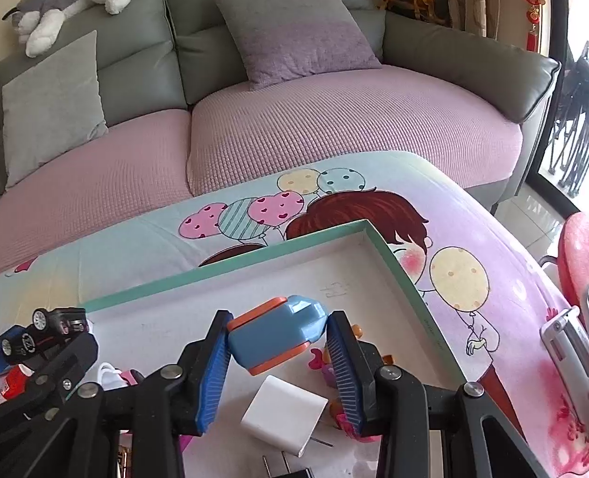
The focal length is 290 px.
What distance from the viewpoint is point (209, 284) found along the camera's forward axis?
23.9cm

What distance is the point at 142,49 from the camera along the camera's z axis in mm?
689

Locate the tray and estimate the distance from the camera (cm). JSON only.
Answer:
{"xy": [403, 277], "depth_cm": 21.0}

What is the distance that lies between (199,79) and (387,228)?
77.6cm

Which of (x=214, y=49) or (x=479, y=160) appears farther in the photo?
(x=214, y=49)

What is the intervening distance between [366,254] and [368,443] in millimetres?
159

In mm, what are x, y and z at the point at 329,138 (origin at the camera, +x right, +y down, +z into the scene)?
(59, -163, 446)

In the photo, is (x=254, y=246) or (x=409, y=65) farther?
(x=409, y=65)

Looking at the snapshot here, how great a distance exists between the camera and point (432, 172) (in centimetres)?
34.9

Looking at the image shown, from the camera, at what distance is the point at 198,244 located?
29.2 centimetres

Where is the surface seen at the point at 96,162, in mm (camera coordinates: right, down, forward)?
(-431, -171, 505)

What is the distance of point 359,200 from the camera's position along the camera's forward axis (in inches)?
12.17

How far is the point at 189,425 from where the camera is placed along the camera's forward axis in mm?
61

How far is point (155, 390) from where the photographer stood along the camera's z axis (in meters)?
0.065

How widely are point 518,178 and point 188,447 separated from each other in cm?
101.7

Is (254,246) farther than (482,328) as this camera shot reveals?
Yes

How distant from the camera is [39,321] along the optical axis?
9.8 cm

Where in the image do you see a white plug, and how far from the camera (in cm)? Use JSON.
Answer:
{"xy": [285, 413], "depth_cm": 14.9}

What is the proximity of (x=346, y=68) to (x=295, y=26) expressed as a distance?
0.617 feet
